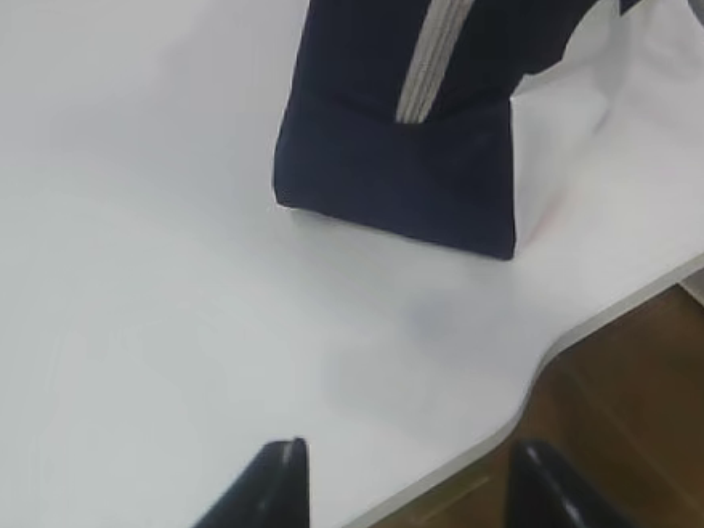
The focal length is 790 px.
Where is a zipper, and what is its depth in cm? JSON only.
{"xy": [416, 90], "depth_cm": 33.7}
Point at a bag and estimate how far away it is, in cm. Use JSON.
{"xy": [430, 21], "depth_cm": 31.0}
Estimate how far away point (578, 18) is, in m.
0.35
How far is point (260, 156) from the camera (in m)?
0.48
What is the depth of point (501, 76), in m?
0.35
